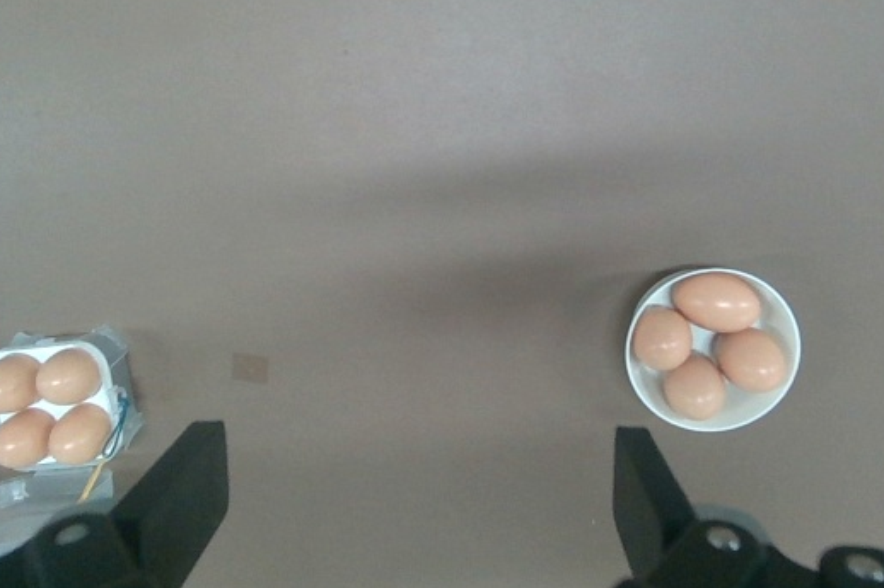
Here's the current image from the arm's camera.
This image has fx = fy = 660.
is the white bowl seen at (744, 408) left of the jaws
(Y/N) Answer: N.
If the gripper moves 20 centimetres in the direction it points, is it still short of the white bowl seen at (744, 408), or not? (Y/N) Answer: Y.
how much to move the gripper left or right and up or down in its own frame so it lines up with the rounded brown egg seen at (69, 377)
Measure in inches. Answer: Left: 11.3 inches; down: 4.3 inches.
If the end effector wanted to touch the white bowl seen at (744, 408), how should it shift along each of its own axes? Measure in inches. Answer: Right: 8.2 inches; down: 4.8 inches; forward: 11.4 inches.
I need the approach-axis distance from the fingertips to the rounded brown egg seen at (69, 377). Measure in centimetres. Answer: 31.9 centimetres.
